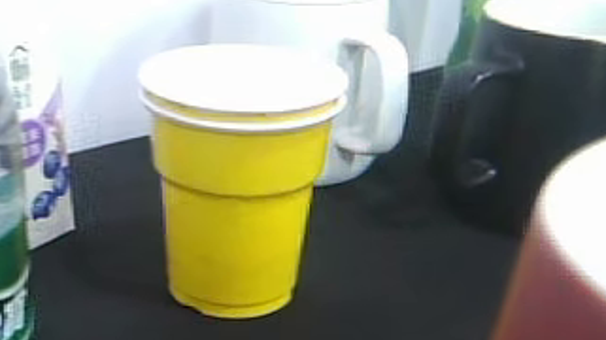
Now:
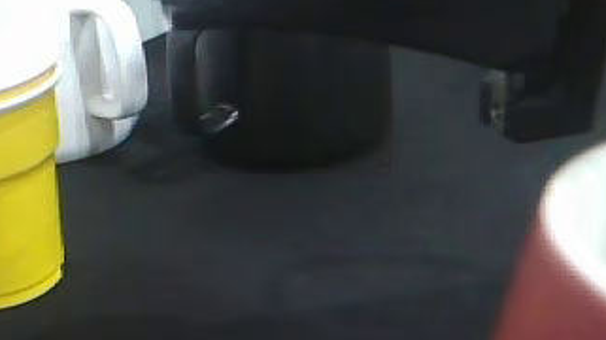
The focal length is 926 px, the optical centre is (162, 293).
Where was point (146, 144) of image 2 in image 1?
[381, 183]
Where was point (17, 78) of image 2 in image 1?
[304, 102]
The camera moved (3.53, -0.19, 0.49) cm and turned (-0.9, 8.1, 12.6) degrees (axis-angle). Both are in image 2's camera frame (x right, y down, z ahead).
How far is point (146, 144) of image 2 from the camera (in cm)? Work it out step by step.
Same point in image 1: (381, 183)
Lens distortion: small
Corrected for the turn = (381, 183) rotated by (0.9, -8.1, -12.6) degrees = (218, 141)
Disparity in x = 218 - 146 = 72 px
Pixels from centre = 218 - 162 = 56 px
Depth = (focal length · move right - pixels from centre · move ahead) / disparity = (926 · 3.53 - 56 · 0.49) / 72 = (3268.78 - 27.44) / 72 = 3241.34 / 72 = 45.0 cm
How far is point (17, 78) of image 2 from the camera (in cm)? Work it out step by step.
Same point in image 1: (304, 102)
Lens distortion: small
Corrected for the turn = (304, 102) rotated by (0.9, -8.1, -12.6) degrees = (127, 77)
Disparity in x = 127 - 17 = 110 px
Pixels from centre = 127 - 162 = -35 px
Depth = (focal length · move right - pixels from centre · move ahead) / disparity = (926 · 3.53 - (-35) · 0.49) / 110 = (3268.78 - (-17.15)) / 110 = 3285.93 / 110 = 29.9 cm
